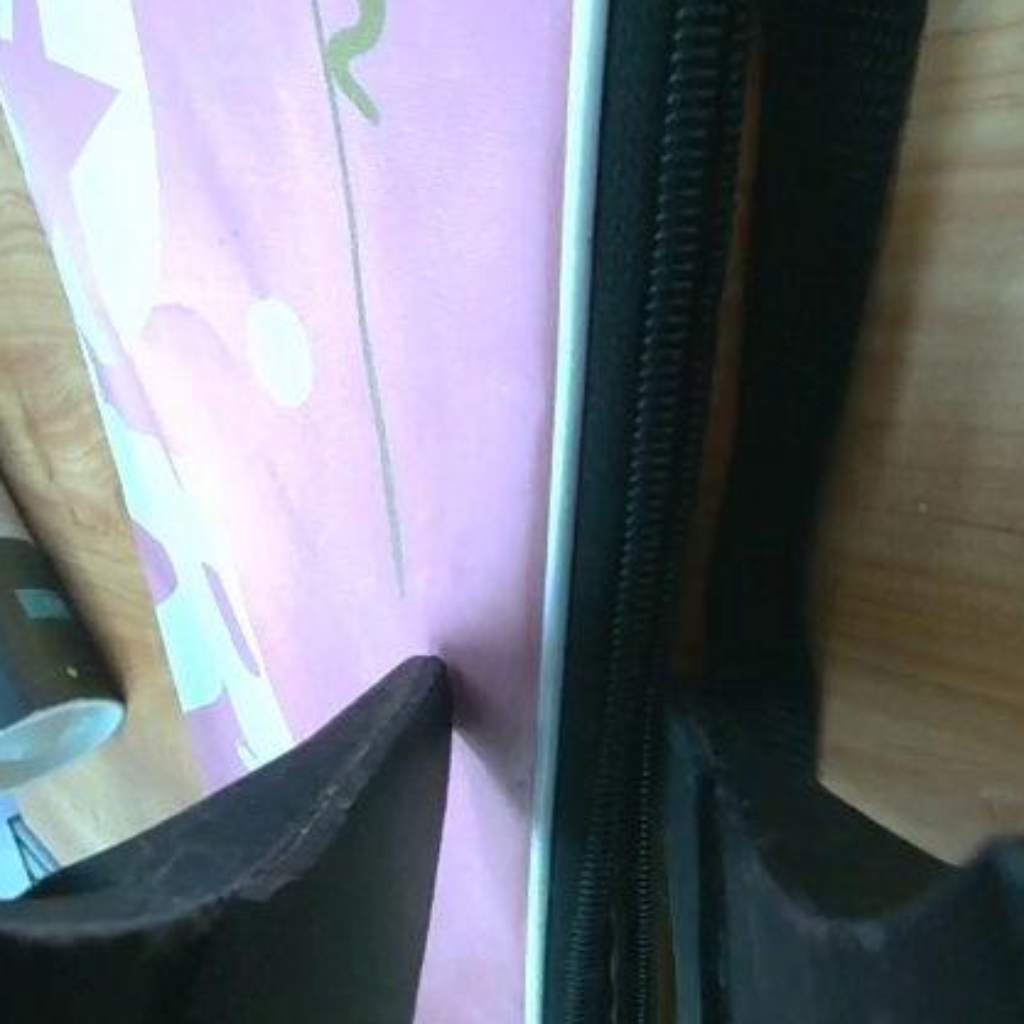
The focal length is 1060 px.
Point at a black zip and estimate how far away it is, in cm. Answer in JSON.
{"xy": [678, 192], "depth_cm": 10.8}
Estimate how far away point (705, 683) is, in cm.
13.7
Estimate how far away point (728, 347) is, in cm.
12.0
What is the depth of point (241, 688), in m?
0.23
